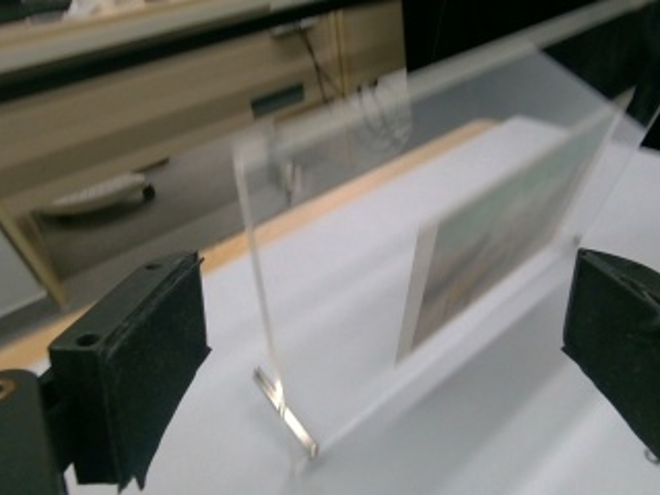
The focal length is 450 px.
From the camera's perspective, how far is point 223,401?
334 mm

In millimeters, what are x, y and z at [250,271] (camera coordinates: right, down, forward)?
(-79, 24, 449)

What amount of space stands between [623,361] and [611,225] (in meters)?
0.422

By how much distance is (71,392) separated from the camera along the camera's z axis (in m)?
0.064

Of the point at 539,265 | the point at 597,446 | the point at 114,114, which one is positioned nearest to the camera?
the point at 597,446

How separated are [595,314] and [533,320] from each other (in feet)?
0.964

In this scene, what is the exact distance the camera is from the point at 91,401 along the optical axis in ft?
0.211

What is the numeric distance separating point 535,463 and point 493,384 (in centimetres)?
5.8

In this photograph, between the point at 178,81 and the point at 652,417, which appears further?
the point at 178,81

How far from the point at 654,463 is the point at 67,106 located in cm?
137.8

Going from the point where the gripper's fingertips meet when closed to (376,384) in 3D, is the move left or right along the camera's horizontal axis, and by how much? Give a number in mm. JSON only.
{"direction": "right", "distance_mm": 23}

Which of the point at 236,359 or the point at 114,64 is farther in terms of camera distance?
the point at 114,64

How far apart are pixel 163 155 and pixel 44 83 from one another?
0.570 metres

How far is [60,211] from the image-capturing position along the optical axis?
168.3 centimetres

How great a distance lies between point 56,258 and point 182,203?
0.488 metres

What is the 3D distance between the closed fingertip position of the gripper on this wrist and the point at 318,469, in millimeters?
218

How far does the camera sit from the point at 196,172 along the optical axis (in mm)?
2019

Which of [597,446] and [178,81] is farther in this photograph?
[178,81]

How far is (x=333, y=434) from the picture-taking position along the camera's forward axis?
30.2 cm

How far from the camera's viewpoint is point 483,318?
36.2cm

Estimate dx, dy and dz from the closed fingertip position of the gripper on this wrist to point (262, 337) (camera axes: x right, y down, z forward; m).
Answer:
(-0.068, 0.068, 0.266)

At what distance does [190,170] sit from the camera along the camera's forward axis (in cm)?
203.9

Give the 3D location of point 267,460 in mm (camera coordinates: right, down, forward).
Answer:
(-41, 140, 292)

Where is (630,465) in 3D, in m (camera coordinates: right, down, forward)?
(0.178, 0.129, 0.260)

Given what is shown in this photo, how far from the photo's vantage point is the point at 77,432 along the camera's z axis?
0.066 meters

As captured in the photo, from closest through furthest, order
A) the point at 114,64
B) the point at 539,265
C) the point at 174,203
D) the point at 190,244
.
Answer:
the point at 539,265 < the point at 114,64 < the point at 190,244 < the point at 174,203

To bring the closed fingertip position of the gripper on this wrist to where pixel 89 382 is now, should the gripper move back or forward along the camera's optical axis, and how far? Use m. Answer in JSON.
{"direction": "back", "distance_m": 0.050}
